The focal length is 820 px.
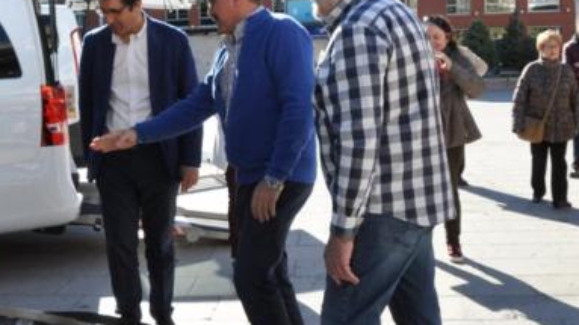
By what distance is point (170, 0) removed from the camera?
1130 centimetres

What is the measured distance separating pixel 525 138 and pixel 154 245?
15.6 feet

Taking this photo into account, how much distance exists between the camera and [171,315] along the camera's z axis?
448 cm

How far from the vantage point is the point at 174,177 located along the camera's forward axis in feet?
13.6

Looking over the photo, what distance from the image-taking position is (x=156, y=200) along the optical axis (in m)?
4.16

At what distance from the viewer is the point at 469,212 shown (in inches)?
315

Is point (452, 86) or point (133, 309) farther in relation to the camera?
point (452, 86)

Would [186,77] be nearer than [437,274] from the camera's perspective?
Yes

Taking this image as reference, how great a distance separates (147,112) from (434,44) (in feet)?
8.74

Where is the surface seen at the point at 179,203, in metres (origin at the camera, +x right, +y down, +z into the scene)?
(-0.90, 0.33, 6.68)

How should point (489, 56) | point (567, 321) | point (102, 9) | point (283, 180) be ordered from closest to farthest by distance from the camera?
point (283, 180), point (102, 9), point (567, 321), point (489, 56)

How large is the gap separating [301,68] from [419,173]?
0.75 meters

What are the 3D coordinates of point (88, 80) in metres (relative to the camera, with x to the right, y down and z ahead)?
(-1.03, -0.42, 4.17)

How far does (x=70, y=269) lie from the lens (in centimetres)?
610

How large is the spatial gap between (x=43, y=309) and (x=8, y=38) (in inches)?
76.0

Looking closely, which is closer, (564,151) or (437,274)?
(437,274)

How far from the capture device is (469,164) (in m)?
11.3

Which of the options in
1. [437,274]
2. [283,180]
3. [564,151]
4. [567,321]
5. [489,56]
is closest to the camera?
[283,180]

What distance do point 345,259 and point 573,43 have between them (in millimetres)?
8231

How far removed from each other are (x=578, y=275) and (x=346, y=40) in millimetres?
3619

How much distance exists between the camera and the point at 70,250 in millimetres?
6759

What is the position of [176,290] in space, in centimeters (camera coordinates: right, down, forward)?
(-75, 86, 545)

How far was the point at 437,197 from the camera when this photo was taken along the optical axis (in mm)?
2877
